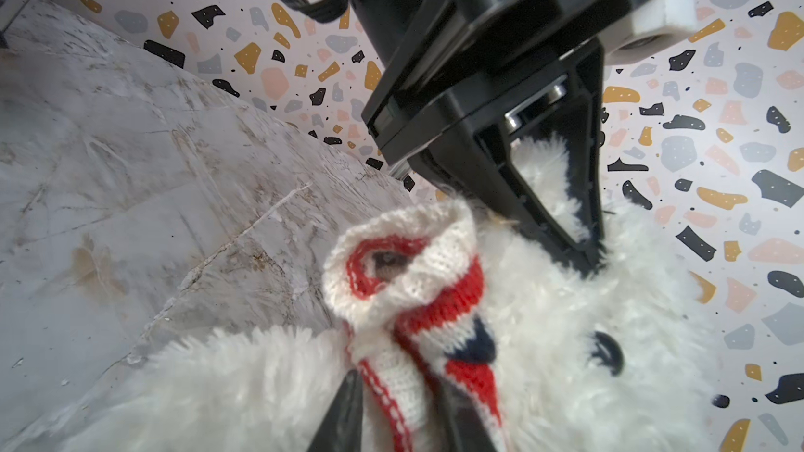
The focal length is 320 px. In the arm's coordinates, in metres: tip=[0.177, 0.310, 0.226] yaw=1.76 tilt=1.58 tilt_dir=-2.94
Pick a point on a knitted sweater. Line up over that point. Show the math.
Knitted sweater: pixel (427, 294)
Where the gripper would land: (398, 384)
Offset right in the picture ≈ -0.015 m (as if seen from straight overhead; perspective puts the point's pixel right of the landing spot)
Offset up in the picture ≈ -0.001 m
Picture right, in the arm's axes = (cos(yaw), sin(yaw)) = (cos(1.76), sin(1.76)) = (-0.188, 0.982)
Picture up, in the arm's axes = (-sin(yaw), cos(yaw)) = (-0.982, -0.188)
Move = offset right × picture right + offset up × picture up = -0.015 × (-0.188, 0.982) + (-0.001) × (-0.982, -0.188) = (0.004, -0.015) m
Goal = tip + move = (0.177, 0.310) + (0.004, -0.015) = (0.181, 0.295) m
Length of the move = √(0.004² + (-0.015)²) = 0.016 m
Lined up to begin with (within 0.02 m)? 0.016 < 0.02, so yes
